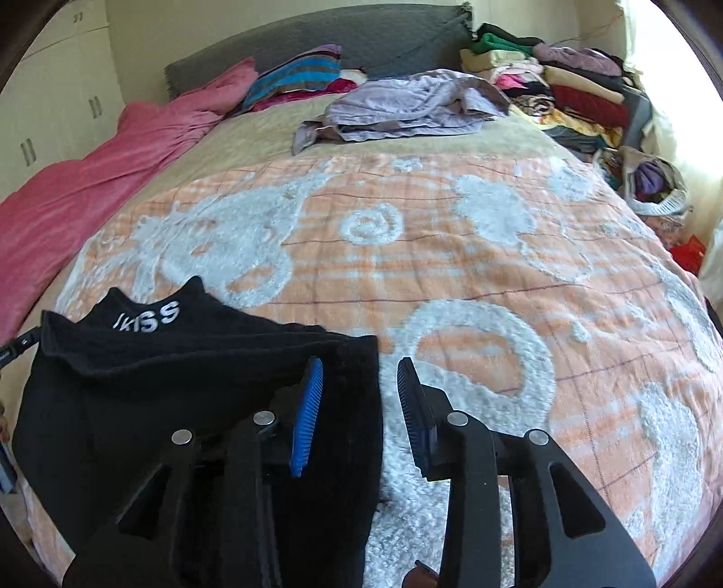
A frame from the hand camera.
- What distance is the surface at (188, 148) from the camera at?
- 0.837 metres
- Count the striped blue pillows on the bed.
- There is one striped blue pillow on the bed.
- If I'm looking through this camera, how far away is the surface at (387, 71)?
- 1.256 metres
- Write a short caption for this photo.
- Two black grippers reach over a bed with a black garment laid on a peach and white blanket.
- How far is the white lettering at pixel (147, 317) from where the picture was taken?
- 0.188 metres
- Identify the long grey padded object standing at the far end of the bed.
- It is the bed's headboard.
